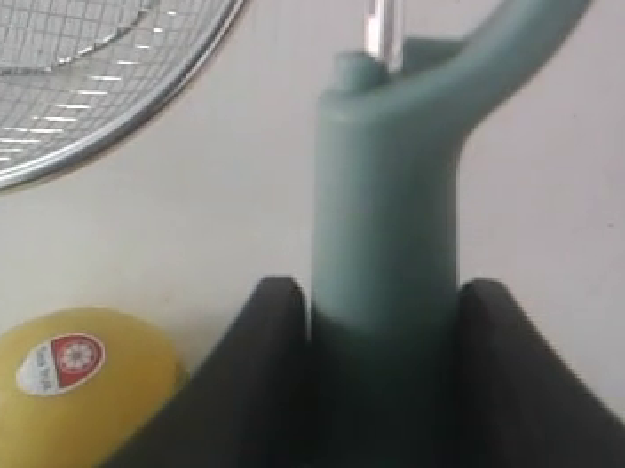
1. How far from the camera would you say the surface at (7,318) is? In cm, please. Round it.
30 cm
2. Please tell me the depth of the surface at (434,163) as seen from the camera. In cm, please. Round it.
11 cm
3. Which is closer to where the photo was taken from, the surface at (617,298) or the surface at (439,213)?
The surface at (439,213)
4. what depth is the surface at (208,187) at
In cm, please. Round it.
29 cm
